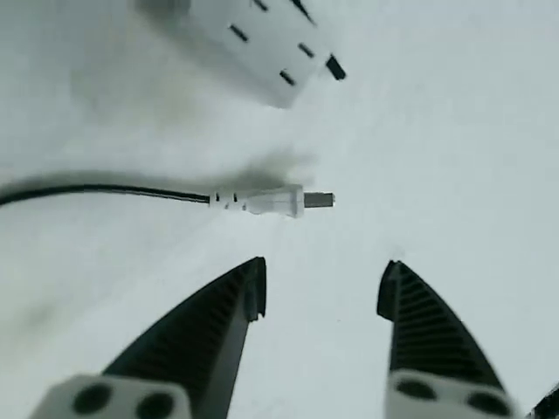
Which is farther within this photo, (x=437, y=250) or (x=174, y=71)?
(x=437, y=250)

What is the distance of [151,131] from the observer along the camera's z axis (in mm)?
149

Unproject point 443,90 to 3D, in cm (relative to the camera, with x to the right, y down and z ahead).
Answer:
(8.9, -6.0, 21.1)

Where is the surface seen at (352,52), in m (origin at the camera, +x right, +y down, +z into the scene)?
(0.034, -0.067, 0.176)

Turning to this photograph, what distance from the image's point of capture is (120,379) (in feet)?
0.24

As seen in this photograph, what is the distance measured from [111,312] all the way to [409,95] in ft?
0.57

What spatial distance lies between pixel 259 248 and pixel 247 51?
0.317 ft

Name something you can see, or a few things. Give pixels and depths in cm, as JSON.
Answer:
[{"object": "small white two-prong plug", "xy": [272, 201], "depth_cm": 17.2}, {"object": "outlet socket", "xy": [262, 34], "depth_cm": 13.3}]

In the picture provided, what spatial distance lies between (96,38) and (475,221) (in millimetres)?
253

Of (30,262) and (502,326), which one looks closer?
(30,262)

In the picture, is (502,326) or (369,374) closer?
(369,374)

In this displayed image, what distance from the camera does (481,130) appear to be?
0.783 ft

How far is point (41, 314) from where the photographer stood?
0.16 m

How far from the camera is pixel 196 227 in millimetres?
174

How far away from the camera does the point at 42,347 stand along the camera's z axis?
164mm

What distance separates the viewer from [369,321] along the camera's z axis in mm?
265

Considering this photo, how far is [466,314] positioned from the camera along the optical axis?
325 mm
